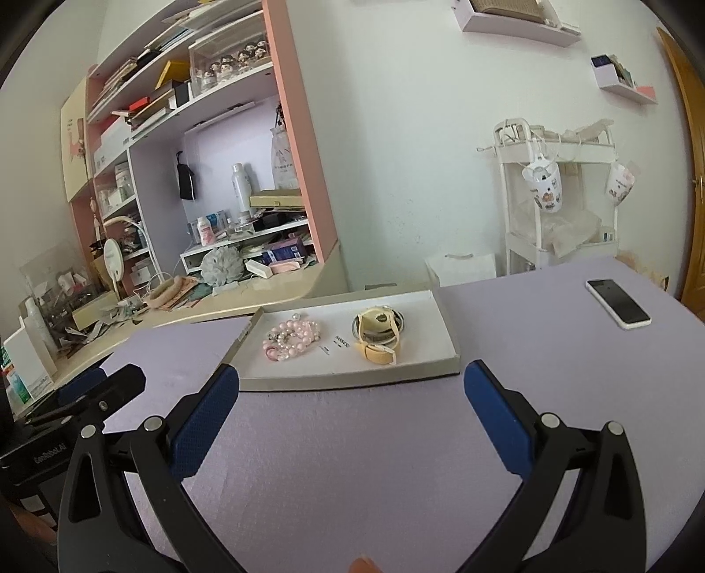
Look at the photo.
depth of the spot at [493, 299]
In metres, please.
Approximately 0.378 m.
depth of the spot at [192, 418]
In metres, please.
Approximately 0.068 m.
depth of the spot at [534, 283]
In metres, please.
Approximately 0.388 m.
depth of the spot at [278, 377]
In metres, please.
Approximately 0.283 m.
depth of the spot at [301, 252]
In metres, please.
Approximately 0.727 m.
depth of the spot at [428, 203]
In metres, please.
Approximately 0.864 m.
